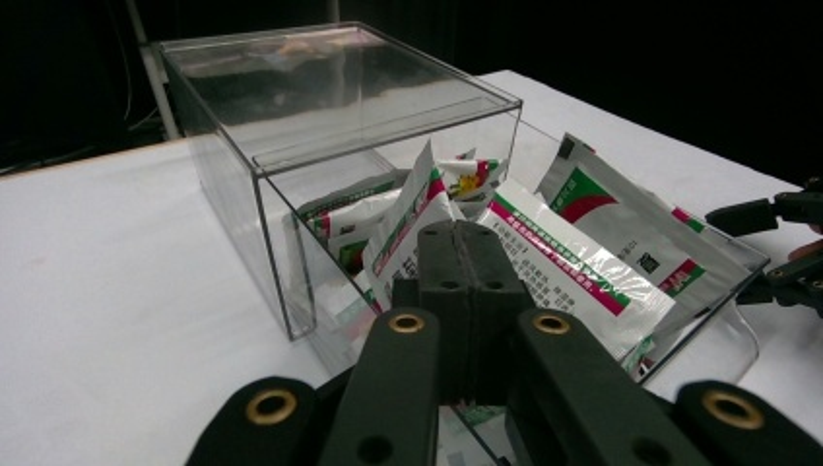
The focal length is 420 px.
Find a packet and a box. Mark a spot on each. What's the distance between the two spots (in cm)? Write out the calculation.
Packet: at (581, 282), depth ≈ 14.2 cm
Box: at (315, 103), depth ≈ 35.9 cm
Gap across the image ≈ 18.9 cm
Depth gap = 35.9 - 14.2 = 21.7 cm
Distance = sqrt(gap across the image^2 + depth gap^2) = sqrt(18.9^2 + 21.7^2) = 28.8 cm
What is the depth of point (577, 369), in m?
0.061
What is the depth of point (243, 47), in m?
0.298
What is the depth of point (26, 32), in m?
1.145
